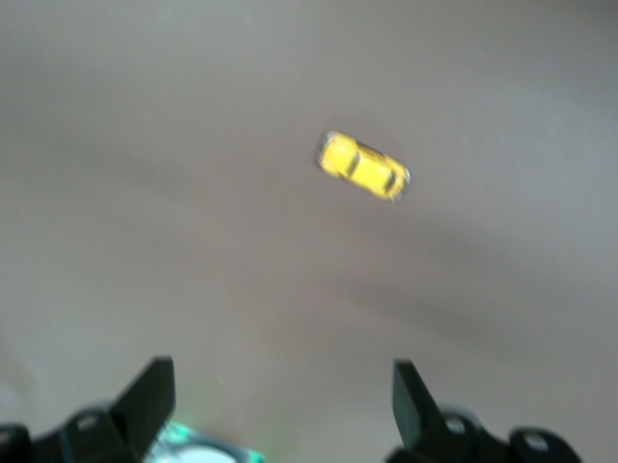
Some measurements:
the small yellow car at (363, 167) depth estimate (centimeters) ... 43.9
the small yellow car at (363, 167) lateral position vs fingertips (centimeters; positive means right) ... 7.5
